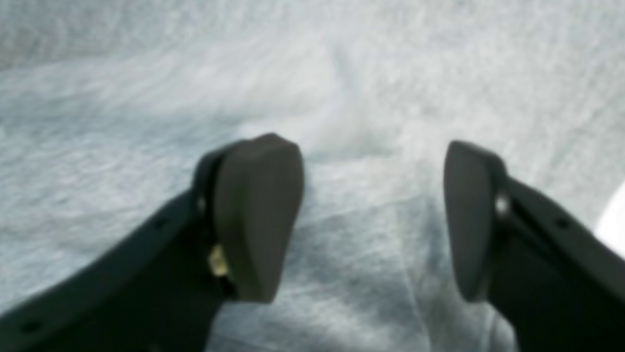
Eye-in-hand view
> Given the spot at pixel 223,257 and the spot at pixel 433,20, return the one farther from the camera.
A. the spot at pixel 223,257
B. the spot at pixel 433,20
B
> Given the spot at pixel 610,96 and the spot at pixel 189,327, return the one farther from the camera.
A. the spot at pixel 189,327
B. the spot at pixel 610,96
B
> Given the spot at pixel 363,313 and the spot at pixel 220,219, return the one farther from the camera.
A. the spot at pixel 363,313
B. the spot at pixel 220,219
A
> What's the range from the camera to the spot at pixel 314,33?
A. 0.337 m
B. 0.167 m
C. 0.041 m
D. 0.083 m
B
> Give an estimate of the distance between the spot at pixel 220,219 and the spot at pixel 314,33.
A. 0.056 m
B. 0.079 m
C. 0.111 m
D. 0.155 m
C
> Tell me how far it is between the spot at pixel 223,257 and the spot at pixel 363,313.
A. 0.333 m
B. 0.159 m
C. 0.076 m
C
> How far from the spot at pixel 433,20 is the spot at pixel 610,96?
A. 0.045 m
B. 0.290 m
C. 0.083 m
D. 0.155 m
C
